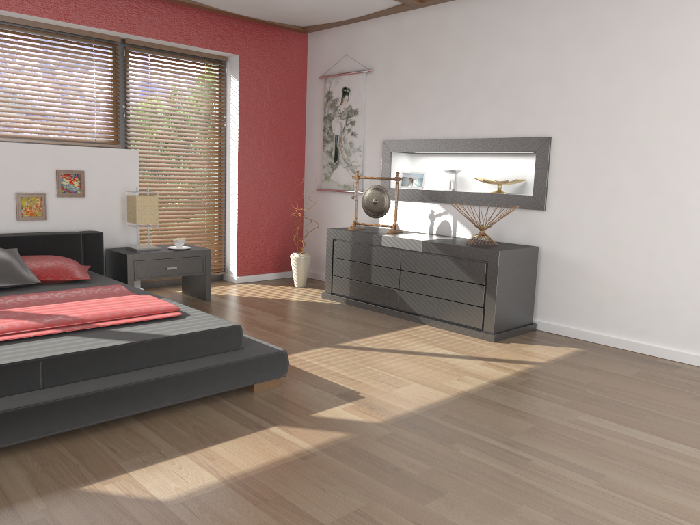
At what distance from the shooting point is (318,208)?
6066 mm

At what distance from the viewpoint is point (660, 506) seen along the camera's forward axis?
2.02 meters

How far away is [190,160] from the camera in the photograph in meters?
5.56

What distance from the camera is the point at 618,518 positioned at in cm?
194

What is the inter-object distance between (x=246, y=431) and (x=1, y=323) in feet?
3.89

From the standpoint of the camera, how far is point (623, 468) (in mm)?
2283

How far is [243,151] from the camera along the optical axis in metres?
5.66

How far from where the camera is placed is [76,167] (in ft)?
15.0

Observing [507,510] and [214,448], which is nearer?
[507,510]

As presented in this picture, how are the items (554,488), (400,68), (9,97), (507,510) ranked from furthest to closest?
1. (400,68)
2. (9,97)
3. (554,488)
4. (507,510)

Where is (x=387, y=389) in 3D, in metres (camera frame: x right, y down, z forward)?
(0.19, 0.64, 3.05)

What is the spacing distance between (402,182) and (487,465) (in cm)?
339

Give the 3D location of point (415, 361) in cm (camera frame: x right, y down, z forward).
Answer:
(38, 58, 351)

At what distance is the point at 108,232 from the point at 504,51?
3.32 meters

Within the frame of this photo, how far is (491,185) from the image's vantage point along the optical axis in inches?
192

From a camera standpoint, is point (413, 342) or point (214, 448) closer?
point (214, 448)

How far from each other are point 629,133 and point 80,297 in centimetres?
344

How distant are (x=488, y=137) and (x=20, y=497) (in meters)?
3.78

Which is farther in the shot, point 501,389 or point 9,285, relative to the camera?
point 9,285

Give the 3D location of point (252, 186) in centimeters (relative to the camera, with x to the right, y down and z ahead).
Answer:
(-93, -72, 578)

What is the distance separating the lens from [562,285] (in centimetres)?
423

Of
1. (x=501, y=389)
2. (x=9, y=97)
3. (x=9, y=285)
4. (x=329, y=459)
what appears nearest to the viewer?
(x=329, y=459)

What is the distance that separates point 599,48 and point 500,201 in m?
1.21
